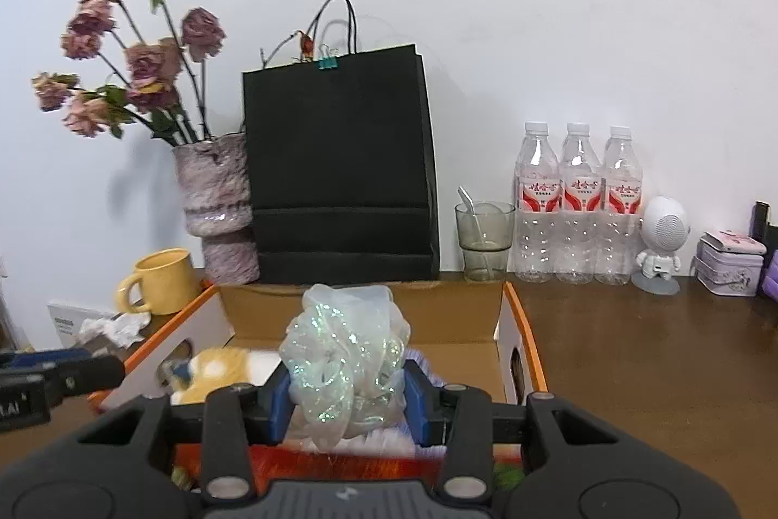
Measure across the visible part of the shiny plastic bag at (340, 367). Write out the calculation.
Actual size ≈ 3.6 cm
Edges: (286, 366), (401, 369)
Size in pixels = sqrt((401 - 286)^2 + (369 - 366)^2) = 115 px
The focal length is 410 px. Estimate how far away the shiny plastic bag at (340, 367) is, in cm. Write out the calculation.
Depth = focal length * actual size / size in pixels = 410 * 3.6 / 115 = 12.8 cm
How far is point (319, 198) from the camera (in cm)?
52.6
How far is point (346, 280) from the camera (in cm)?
55.2
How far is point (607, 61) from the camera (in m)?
0.425
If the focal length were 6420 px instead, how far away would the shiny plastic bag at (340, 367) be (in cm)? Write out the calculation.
Depth = focal length * actual size / size in pixels = 6420 * 3.6 / 115 = 201.0 cm
